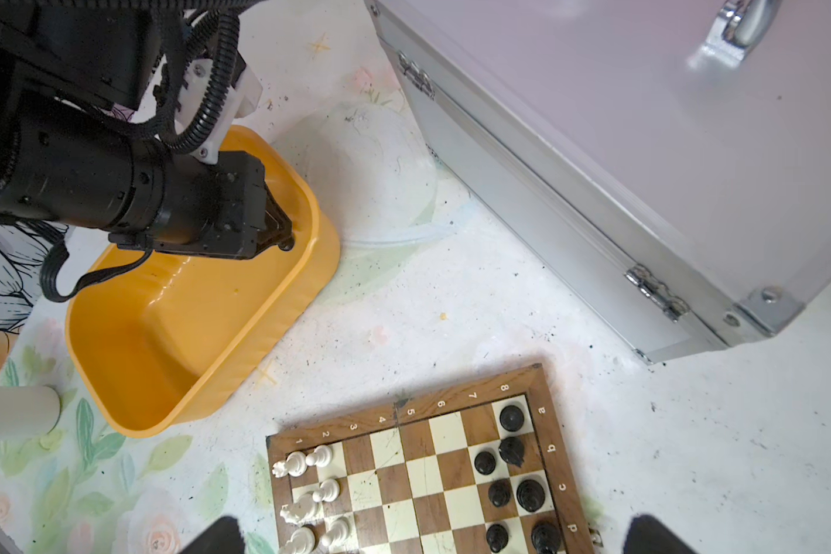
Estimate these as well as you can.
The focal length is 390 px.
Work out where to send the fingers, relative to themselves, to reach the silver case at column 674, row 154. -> 9.9 cm right, then 7.0 cm up, then 10.6 cm forward
